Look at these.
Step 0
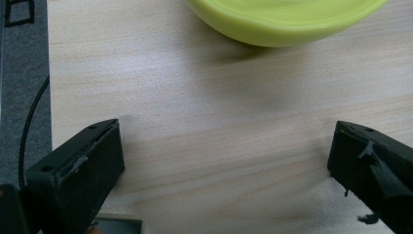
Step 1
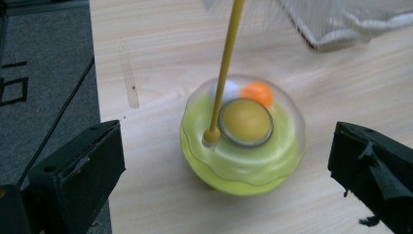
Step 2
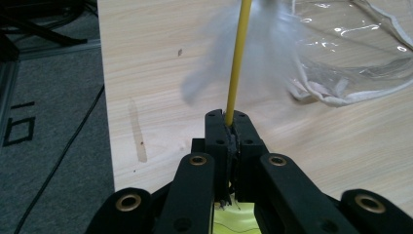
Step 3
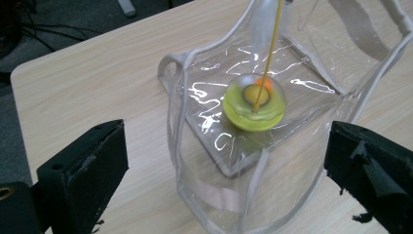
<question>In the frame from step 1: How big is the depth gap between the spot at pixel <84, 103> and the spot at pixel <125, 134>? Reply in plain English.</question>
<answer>Along the optical axis, the spot at pixel <84, 103> lies beyond the spot at pixel <125, 134> by 0.692 m.</answer>
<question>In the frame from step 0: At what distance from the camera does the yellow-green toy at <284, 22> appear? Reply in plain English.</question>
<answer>From the lens, the yellow-green toy at <284, 22> is about 0.062 m away.</answer>
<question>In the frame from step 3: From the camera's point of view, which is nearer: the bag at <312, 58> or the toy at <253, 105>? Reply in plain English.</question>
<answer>Of the bag at <312, 58> and the toy at <253, 105>, the shallower in depth is the toy.</answer>
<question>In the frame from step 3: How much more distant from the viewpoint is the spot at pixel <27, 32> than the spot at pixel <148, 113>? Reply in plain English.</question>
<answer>Depth-wise, the spot at pixel <27, 32> exceeds the spot at pixel <148, 113> by 0.911 m.</answer>
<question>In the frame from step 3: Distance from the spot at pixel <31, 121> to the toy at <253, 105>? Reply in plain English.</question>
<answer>The vector from the toy at <253, 105> to the spot at pixel <31, 121> has a length of 0.341 m.</answer>
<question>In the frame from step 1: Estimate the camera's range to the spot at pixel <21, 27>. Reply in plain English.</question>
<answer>The spot at pixel <21, 27> appears at a camera distance of 1.022 m.</answer>
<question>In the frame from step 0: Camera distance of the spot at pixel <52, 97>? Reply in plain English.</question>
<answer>From the lens, the spot at pixel <52, 97> is about 0.102 m away.</answer>
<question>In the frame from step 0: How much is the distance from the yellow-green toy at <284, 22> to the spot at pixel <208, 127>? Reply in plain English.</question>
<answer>Measured point to point, the yellow-green toy at <284, 22> and the spot at pixel <208, 127> are 0.054 m apart.</answer>
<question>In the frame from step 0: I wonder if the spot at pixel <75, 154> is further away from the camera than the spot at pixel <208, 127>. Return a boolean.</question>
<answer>False</answer>
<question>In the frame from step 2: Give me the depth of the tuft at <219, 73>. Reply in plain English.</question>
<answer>The estimated depth of the tuft at <219, 73> from the camera is 0.300 m.</answer>
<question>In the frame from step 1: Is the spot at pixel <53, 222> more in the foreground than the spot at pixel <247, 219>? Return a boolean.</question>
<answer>True</answer>
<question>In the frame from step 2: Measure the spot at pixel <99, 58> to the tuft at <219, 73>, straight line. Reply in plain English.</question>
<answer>Taking depth into account, the spot at pixel <99, 58> and the tuft at <219, 73> are 1.078 m apart.</answer>
